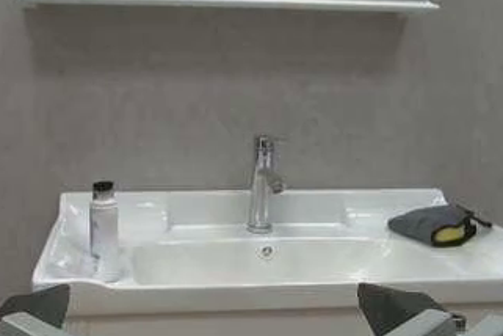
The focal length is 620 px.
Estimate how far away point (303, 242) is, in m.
1.177
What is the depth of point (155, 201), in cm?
123.5
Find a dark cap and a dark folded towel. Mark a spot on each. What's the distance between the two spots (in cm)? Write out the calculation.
Dark cap: pixel (104, 187), depth ≈ 89.8 cm
Dark folded towel: pixel (431, 225), depth ≈ 111.5 cm
Offset across the image ≈ 57.4 cm
Depth offset = 111.5 − 89.8 = 21.7 cm
Total distance = √(offset across the image² + depth offset²) = √(57.4² + 21.7²) = 61.4 cm
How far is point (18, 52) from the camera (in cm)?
120.6
